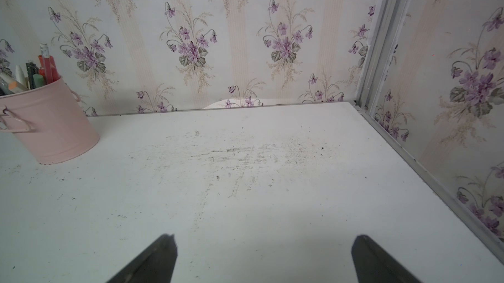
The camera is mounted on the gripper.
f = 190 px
1. How far forward must the end effector still travel before its fingertips draw level with the pink pen cup seen at (51, 126)?
About 208 millimeters
